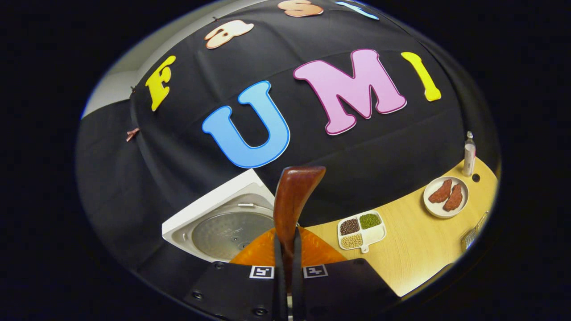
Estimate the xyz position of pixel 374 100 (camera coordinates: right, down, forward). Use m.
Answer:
(0.305, -0.250, 0.381)

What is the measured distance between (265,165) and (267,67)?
41.5cm

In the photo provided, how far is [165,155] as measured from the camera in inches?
19.06

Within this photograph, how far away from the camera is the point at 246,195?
186mm

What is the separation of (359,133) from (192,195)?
0.757 m

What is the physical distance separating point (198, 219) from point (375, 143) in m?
0.558

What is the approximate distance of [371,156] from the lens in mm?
463

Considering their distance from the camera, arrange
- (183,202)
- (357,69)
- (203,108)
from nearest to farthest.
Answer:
(357,69)
(203,108)
(183,202)

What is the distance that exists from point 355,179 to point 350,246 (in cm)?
28.6

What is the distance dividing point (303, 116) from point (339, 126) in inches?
4.96

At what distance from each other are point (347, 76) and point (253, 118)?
1.216 feet

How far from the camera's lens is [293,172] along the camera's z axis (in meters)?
0.095

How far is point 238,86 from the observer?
0.421m

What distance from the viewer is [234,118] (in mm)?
470

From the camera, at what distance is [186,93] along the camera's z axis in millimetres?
424

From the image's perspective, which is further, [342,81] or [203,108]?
[203,108]

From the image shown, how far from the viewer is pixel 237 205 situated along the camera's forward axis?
0.187m

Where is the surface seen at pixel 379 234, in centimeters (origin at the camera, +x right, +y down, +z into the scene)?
(28.8, 24.9, 32.1)

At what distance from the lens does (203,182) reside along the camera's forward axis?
0.547 metres

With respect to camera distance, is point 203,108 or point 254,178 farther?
point 203,108

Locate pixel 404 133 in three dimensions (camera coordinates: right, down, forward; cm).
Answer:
(45.4, -13.4, 39.9)

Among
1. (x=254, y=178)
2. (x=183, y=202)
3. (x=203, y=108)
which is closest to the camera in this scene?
(x=254, y=178)

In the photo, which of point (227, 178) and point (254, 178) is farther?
point (227, 178)
